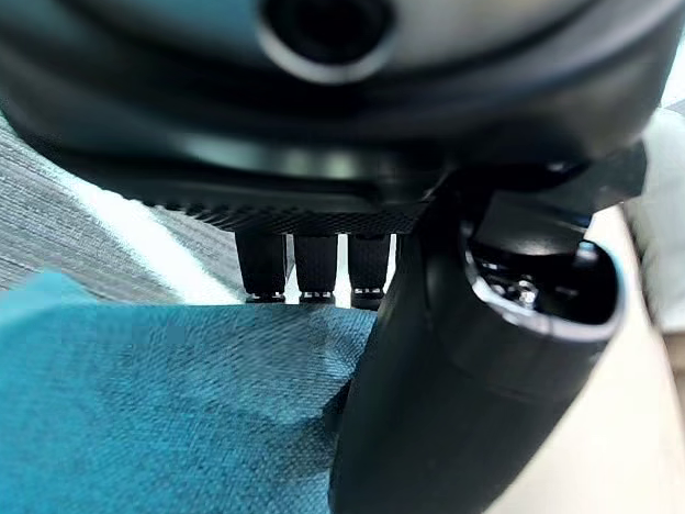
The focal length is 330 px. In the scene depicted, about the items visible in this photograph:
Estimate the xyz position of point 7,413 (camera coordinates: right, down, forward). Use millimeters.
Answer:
(-113, 53, 113)

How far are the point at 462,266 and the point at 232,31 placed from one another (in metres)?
0.048

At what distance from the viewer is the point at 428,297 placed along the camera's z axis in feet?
0.197

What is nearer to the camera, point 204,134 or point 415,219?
point 204,134

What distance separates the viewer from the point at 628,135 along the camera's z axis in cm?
5.3

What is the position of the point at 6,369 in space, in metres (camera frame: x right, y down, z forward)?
(-0.106, 0.036, 0.108)

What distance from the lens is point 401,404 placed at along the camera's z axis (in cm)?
6.9

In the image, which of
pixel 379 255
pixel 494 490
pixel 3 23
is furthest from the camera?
pixel 379 255

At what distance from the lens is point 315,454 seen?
88 mm

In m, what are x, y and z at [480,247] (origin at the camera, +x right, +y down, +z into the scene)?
(0.026, -0.002, 0.061)

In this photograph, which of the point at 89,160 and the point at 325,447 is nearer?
the point at 89,160

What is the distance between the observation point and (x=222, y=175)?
6.3cm

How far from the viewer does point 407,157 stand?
5.6 cm

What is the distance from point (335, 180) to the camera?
6.1 centimetres

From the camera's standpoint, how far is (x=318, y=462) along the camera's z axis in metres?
0.088

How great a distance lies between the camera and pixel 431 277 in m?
0.059

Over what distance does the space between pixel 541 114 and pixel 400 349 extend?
0.159ft

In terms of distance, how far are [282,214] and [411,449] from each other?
2.29 inches

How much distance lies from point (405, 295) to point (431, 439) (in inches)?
1.17

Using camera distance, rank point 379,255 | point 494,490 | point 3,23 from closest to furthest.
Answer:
point 3,23, point 494,490, point 379,255

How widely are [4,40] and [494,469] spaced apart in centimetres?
10.6

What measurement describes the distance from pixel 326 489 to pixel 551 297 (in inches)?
3.01

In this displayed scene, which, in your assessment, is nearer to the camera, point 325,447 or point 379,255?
point 325,447
